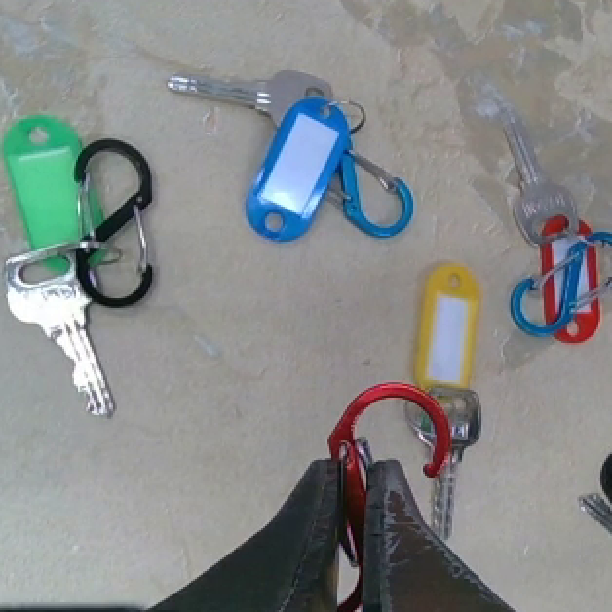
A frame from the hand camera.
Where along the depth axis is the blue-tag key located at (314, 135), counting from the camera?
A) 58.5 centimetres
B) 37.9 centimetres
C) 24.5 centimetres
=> C
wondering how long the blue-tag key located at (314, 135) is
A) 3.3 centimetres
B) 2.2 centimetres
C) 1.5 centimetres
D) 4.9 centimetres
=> D
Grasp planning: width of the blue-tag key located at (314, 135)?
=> 2.2 centimetres.
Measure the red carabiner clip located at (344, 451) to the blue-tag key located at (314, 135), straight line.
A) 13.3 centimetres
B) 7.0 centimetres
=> A
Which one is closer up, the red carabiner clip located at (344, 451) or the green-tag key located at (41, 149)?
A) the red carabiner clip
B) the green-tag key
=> A
